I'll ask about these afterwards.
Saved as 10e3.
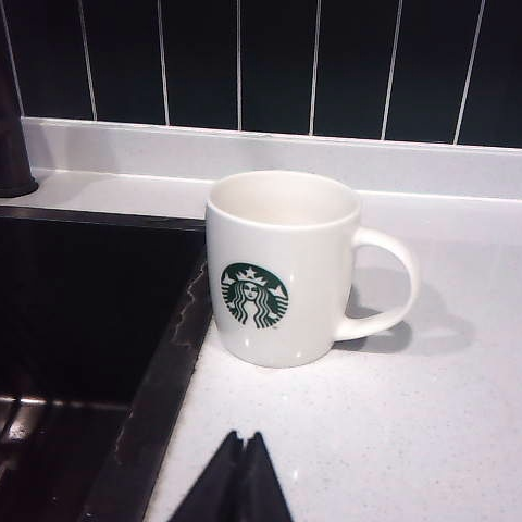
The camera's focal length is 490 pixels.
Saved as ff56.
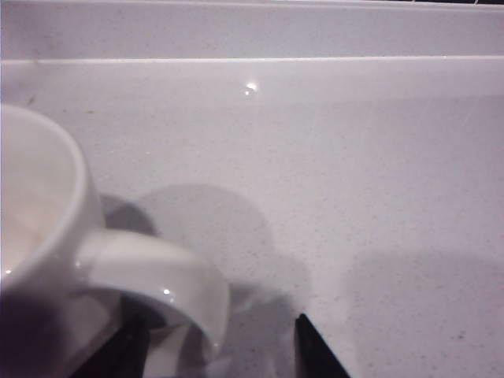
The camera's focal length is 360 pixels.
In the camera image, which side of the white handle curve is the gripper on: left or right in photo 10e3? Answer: Left
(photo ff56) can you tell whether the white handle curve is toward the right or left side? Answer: Left
